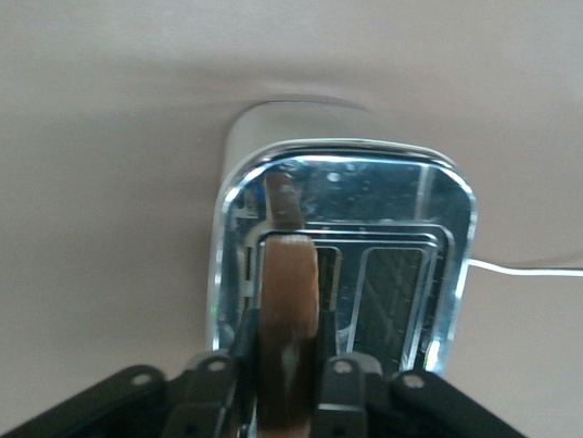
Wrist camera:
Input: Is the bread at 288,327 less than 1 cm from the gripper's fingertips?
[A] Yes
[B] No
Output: B
